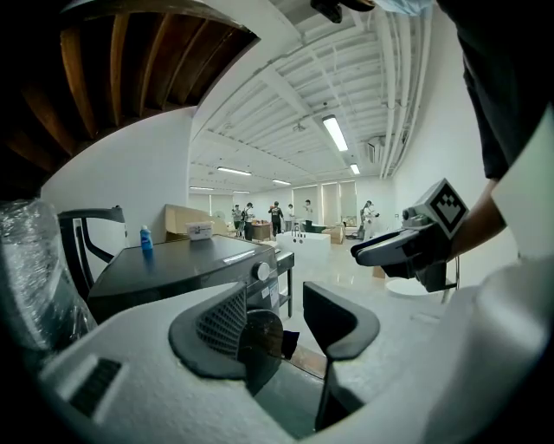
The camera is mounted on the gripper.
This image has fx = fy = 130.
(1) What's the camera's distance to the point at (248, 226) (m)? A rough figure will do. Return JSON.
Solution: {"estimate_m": 4.9}
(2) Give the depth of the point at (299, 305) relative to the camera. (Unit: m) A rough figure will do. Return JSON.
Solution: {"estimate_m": 1.6}
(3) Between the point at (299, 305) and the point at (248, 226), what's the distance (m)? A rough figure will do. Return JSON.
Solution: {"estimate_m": 3.7}
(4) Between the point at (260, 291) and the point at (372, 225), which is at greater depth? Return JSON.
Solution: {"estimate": "point at (372, 225)"}
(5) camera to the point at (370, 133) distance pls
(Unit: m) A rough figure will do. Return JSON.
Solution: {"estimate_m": 2.2}
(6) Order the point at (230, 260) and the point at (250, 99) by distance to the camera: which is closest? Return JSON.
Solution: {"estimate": "point at (230, 260)"}
